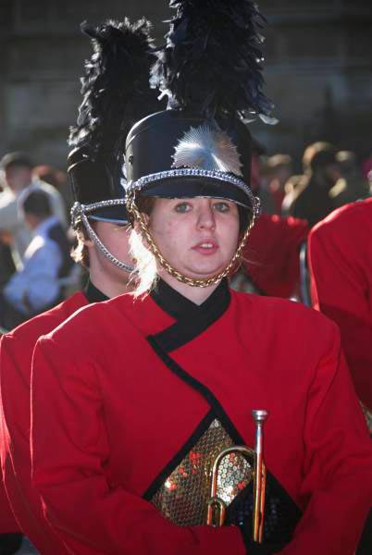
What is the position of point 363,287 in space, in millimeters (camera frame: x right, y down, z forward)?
(634, 35, 9227)

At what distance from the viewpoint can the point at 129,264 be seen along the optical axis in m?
8.27

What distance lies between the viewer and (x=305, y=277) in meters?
13.0

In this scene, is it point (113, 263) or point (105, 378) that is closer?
point (105, 378)

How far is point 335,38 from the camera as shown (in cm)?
6100

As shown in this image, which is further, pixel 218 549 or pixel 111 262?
pixel 111 262

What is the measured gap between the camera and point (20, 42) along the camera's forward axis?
202ft

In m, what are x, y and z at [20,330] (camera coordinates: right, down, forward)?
(-0.49, 0.16, 7.72)

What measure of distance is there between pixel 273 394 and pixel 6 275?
1299 centimetres

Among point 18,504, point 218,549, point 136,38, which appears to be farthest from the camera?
point 136,38

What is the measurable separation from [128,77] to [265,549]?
8.75ft

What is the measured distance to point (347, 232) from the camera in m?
9.37

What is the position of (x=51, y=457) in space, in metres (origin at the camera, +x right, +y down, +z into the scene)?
(-0.32, 0.43, 6.20)

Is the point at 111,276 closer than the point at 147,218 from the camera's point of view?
No

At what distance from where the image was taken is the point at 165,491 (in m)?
6.43

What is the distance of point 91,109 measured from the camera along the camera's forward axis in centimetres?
845

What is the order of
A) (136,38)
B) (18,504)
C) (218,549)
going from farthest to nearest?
(136,38)
(18,504)
(218,549)

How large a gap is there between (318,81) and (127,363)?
173 ft

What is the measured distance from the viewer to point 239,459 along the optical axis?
6586 millimetres

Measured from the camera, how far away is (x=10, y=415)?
7.19 meters

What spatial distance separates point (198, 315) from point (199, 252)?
18cm

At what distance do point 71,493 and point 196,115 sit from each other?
1172mm

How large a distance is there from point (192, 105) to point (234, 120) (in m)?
0.12
